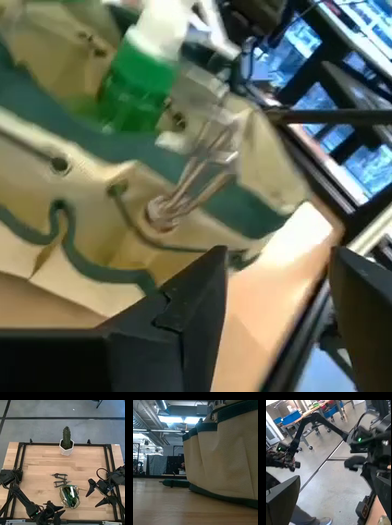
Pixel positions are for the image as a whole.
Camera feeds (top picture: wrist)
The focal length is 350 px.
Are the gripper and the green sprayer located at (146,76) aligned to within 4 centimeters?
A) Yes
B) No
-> B) No
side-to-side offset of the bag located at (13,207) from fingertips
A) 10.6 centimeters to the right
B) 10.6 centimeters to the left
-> B) 10.6 centimeters to the left
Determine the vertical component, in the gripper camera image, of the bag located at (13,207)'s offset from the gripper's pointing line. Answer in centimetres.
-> 0.3 centimeters up
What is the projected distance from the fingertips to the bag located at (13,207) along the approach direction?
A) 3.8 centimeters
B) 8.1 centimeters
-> A) 3.8 centimeters
